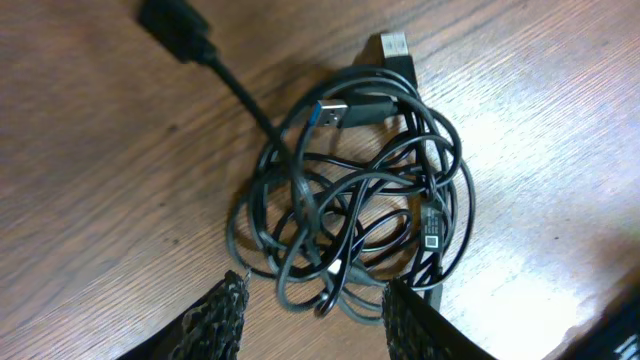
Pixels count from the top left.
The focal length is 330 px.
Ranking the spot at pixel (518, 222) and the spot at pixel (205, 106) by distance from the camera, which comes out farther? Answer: The spot at pixel (518, 222).
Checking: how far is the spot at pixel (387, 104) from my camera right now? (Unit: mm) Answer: Somewhere near 144 mm.
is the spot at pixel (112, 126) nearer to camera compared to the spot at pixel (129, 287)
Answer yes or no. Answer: Yes.
